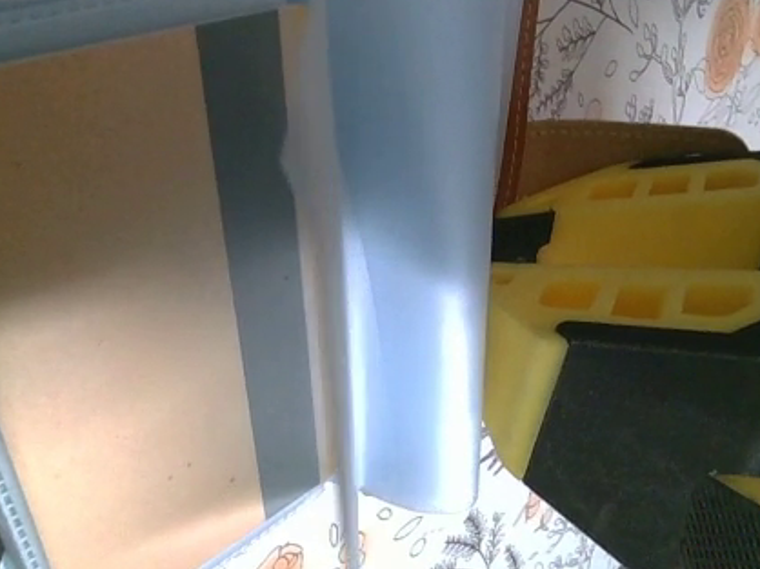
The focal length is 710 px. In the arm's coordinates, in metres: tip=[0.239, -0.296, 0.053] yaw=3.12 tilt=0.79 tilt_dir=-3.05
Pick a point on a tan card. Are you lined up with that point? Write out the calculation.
Tan card: at (100, 326)
Going straight down, the gripper lands at: (219, 432)
Offset right in the picture ≈ -0.017 m
Offset up in the picture ≈ 0.025 m
Picture right, in the arm's axes = (cos(yaw), sin(yaw)) = (cos(3.12), sin(3.12)) = (-1.000, 0.022)
Picture up, in the arm's axes = (-sin(yaw), cos(yaw)) = (-0.022, -1.000)
Move = offset right × picture right + offset up × picture up = -0.017 × (-1.000, 0.022) + 0.025 × (-0.022, -1.000) = (0.016, -0.025) m
Target = tip + move = (0.239, -0.296) + (0.016, -0.025) = (0.255, -0.321) m
Length of the move = √(0.016² + (-0.025)²) = 0.030 m
Lined up (within 0.02 m)? 0.030 ≥ 0.02, so no
